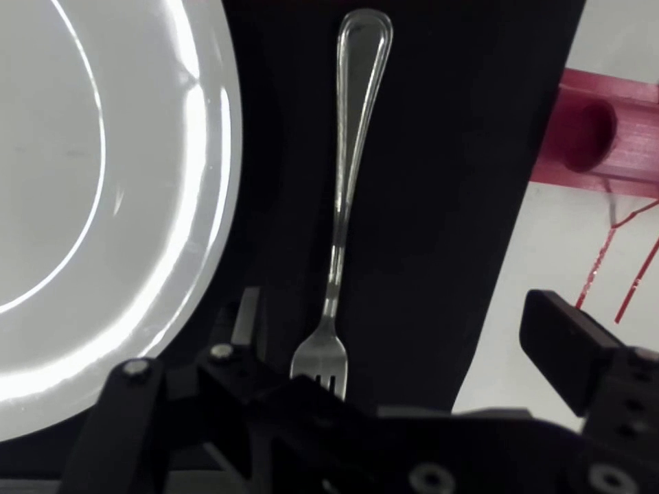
distance from the white table @ 555,247 to pixel 29,103 (inches)? -> 8.5 in
distance from the fork @ 344,200 to pixel 527,108 (inches)? -> 3.1 in
distance from the white plate @ 26,206 to the black placemat @ 431,206 (inches)? -> 5.9 in
distance from pixel 204,136 to the pink tube @ 650,136 (inches)? -> 6.1 in
